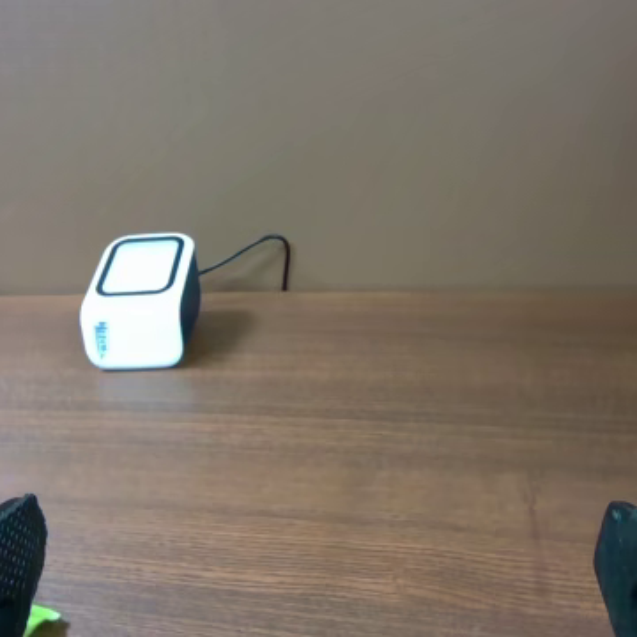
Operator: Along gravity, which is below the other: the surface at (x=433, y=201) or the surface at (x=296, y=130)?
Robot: surface at (x=433, y=201)
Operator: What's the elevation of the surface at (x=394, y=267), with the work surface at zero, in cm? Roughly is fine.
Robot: 2
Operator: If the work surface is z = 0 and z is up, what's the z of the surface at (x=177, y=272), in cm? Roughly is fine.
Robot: 7
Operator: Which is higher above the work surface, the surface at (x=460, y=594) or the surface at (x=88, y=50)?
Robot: surface at (x=88, y=50)
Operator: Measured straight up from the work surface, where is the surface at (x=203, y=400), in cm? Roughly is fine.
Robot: 0
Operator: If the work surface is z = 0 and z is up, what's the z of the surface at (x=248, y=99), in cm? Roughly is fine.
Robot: 20
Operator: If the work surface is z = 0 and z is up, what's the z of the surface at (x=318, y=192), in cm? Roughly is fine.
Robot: 11
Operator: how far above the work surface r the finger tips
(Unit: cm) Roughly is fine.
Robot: 18
